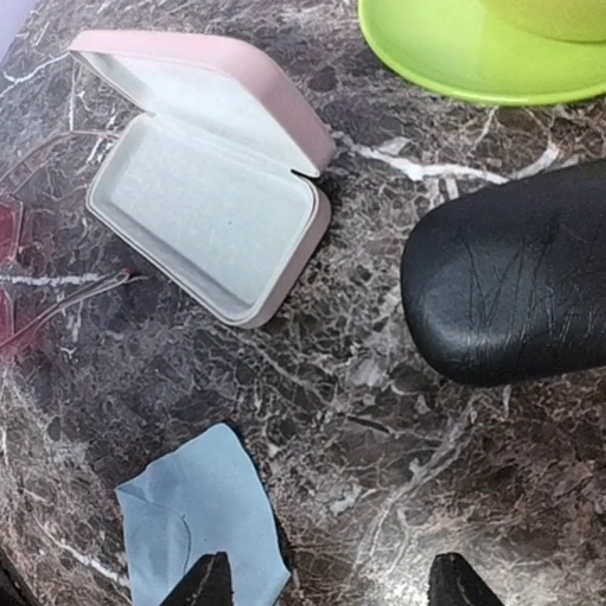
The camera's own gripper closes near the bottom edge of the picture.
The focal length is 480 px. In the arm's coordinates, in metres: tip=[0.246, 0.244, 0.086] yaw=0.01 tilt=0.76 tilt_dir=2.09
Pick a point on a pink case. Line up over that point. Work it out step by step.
Pink case: at (208, 209)
Going straight down, the gripper lands at: (421, 517)
Gap right in the picture ≈ -0.102 m
Gap up in the picture ≈ 0.140 m
Picture right, in the arm's axes = (cos(yaw), sin(yaw)) = (cos(0.01), sin(0.01)) = (1.000, 0.010)
Picture up, in the arm's axes = (-sin(yaw), cos(yaw)) = (-0.010, 1.000)
Move = gap right * picture right + gap up * picture up = -0.102 * (1.000, 0.010) + 0.140 * (-0.010, 1.000) = (-0.103, 0.139) m
Target = tip + move = (0.246, 0.244) + (-0.103, 0.139) = (0.143, 0.383) m
Distance to move = sqrt((-0.103)^2 + 0.139^2) = 0.173 m
Already lined up (within 0.02 m)? 0.173 >= 0.02, so no
